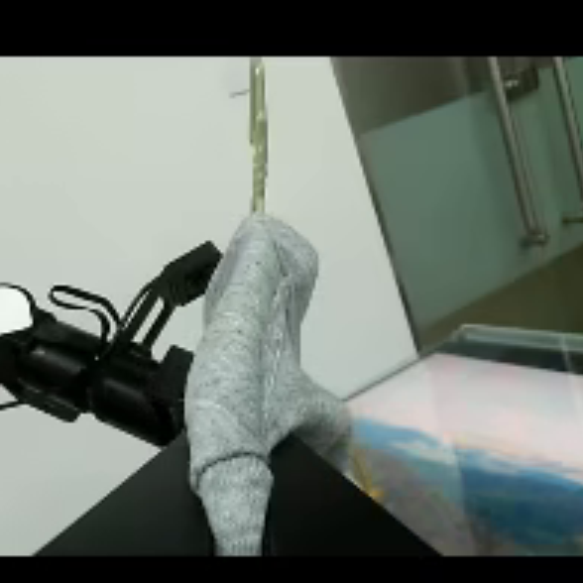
distance camera to the surface at column 557, row 373 - 122 centimetres
distant one of the surface at column 450, row 307, the surface at column 188, row 218 - the surface at column 450, row 307
camera range to the surface at column 548, row 162 - 257 centimetres
the surface at column 227, row 206 depth from viewpoint - 123 centimetres
farther from camera (the surface at column 382, row 147 vs the surface at column 46, row 272) - the surface at column 382, row 147
point-to-point distance the surface at column 557, row 373–the surface at column 188, row 218 - 69 centimetres
